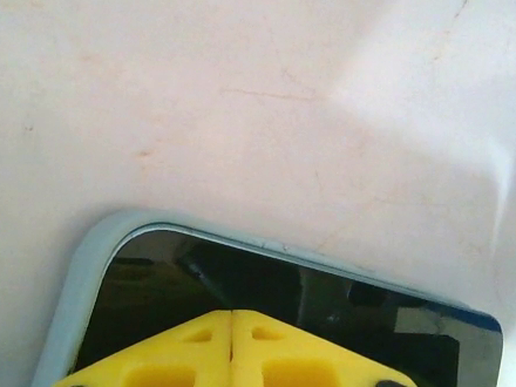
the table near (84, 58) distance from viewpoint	3 inches
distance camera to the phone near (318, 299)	5 inches
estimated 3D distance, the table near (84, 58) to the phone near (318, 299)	3 inches
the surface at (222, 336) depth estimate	3 inches
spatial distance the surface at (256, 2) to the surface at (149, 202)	2 inches
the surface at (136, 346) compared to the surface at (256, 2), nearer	The surface at (136, 346)
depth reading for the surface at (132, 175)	4 inches
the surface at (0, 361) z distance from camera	3 inches
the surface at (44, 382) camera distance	3 inches
